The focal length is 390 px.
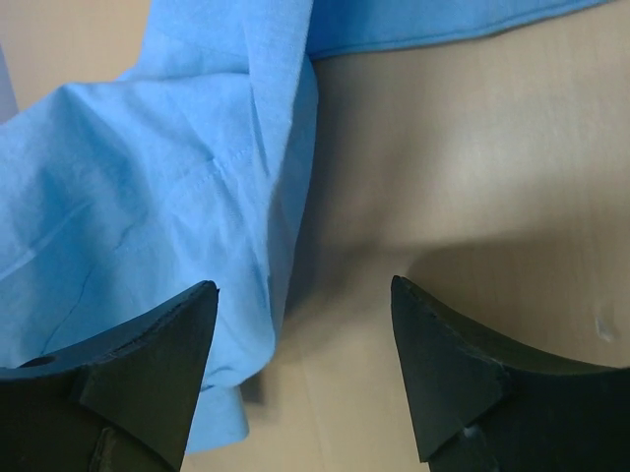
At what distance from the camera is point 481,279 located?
13.0 centimetres

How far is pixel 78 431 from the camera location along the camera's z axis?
63 millimetres

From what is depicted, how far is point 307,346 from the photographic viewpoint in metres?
0.20

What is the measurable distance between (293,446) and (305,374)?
5.8 centimetres

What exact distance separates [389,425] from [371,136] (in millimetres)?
125

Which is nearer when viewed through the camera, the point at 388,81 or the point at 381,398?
the point at 388,81

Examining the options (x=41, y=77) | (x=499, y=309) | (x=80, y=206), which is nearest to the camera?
(x=499, y=309)

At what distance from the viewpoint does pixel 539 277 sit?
117mm

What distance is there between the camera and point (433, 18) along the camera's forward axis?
123 mm

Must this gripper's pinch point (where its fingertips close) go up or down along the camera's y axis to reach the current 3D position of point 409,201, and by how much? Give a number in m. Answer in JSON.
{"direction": "up", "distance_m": 0.033}

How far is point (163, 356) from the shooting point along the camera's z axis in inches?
3.83

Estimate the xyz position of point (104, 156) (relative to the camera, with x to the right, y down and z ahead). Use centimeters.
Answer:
(-12.1, -4.7, 22.1)

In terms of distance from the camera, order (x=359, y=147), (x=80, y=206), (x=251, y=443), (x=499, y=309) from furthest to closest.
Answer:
(x=251, y=443) → (x=80, y=206) → (x=359, y=147) → (x=499, y=309)

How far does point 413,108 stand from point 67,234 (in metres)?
0.20

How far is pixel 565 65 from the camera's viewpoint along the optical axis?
0.336 feet

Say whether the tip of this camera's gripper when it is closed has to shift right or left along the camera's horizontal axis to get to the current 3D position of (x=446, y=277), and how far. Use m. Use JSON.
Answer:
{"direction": "right", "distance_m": 0.052}

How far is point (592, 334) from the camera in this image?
11.0 centimetres

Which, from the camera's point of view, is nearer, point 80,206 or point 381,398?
point 381,398

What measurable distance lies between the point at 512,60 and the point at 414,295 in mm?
74

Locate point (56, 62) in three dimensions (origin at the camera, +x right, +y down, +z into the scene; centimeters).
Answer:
(-26.8, -18.2, 39.6)

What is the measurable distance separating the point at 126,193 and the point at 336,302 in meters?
0.14

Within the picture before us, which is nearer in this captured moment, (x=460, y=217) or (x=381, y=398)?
(x=460, y=217)

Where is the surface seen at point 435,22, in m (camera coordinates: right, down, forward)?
(0.038, -0.069, 0.123)

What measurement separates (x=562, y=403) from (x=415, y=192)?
3.92 inches

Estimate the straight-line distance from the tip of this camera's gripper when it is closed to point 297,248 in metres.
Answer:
0.05

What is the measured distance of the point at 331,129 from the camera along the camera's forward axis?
0.532 ft

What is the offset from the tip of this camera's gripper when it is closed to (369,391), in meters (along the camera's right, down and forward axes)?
(0.029, 0.051, 0.027)
